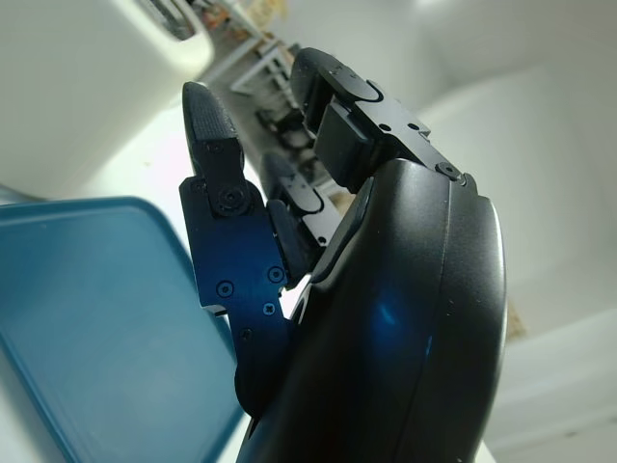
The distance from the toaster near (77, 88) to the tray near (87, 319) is 0.15 meters.
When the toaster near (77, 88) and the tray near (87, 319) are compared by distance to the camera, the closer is the toaster.
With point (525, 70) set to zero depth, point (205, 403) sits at -2.91 meters.
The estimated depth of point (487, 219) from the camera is 0.07 meters.
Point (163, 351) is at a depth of 0.24 meters.
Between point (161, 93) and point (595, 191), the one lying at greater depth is point (595, 191).
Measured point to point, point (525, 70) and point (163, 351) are 4.35 meters apart.
